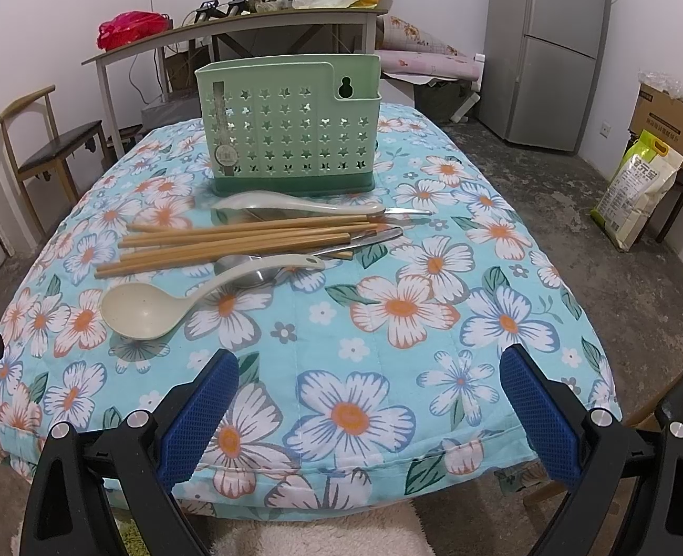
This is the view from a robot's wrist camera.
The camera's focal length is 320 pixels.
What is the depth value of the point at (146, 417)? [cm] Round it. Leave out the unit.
7
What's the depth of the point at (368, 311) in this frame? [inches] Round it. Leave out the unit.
9
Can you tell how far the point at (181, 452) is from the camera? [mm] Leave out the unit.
67
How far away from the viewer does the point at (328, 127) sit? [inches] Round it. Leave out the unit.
11
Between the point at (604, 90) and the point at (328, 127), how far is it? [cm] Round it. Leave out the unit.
230
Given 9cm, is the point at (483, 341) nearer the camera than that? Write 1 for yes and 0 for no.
0
